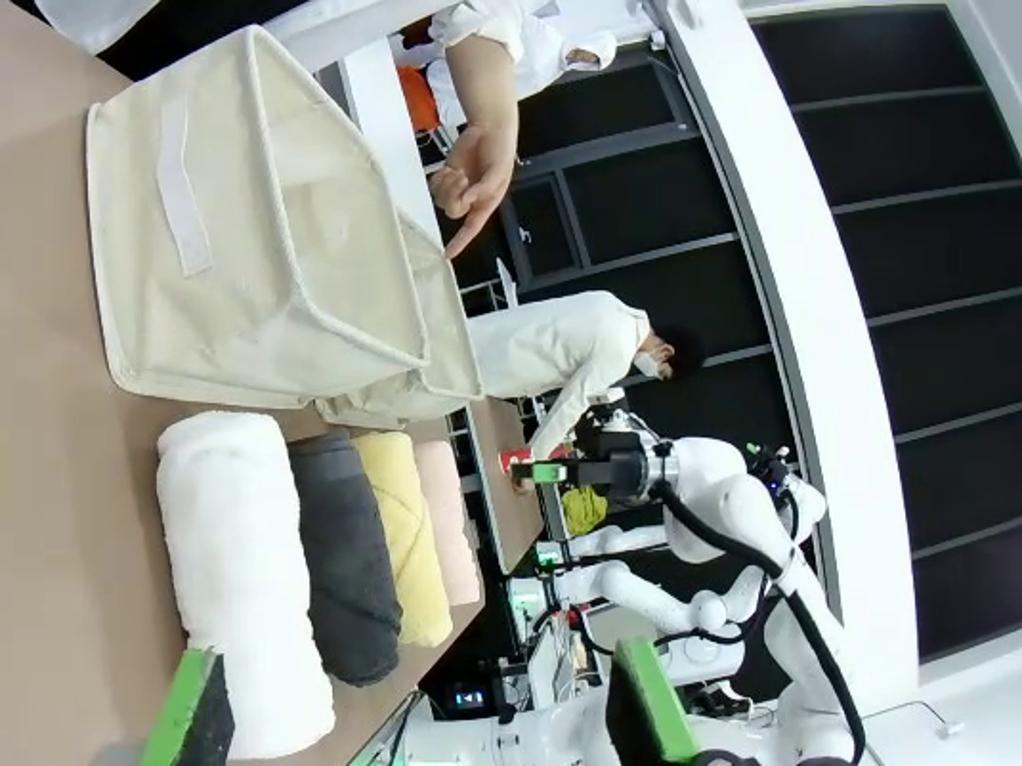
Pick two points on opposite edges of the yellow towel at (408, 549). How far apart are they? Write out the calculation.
Actual span ≈ 21.9 cm
Opposite edges: (381, 435), (432, 645)
Apparent span = sqrt((432 - 381)^2 + (645 - 435)^2) = 216 px
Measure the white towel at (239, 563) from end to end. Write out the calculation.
Actual span ≈ 20.5 cm
Opposite edges: (213, 413), (273, 756)
Apparent span = sqrt((273 - 213)^2 + (756 - 413)^2) = 348 px
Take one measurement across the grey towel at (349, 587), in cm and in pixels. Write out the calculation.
Actual span ≈ 20.3 cm
Opposite edges: (318, 438), (370, 683)
Apparent span = sqrt((370 - 318)^2 + (683 - 438)^2) = 250 px
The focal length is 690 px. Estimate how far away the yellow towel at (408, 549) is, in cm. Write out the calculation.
Distance = focal length * actual span / apparent span = 690 * 21.9 / 216 = 70.0 cm
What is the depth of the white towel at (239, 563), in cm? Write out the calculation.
Distance = focal length * actual span / apparent span = 690 * 20.5 / 348 = 40.6 cm
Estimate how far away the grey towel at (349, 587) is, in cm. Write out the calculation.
Distance = focal length * actual span / apparent span = 690 * 20.3 / 250 = 56.0 cm
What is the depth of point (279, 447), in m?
0.429
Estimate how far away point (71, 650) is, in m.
0.317
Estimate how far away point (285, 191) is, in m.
0.612
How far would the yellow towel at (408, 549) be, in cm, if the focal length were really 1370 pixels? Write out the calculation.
Distance = focal length * actual span / apparent span = 1370 * 21.9 / 216 = 138.9 cm
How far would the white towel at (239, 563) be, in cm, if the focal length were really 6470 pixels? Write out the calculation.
Distance = focal length * actual span / apparent span = 6470 * 20.5 / 348 = 381.1 cm
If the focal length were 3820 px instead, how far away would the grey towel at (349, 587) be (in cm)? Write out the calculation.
Distance = focal length * actual span / apparent span = 3820 * 20.3 / 250 = 310.2 cm
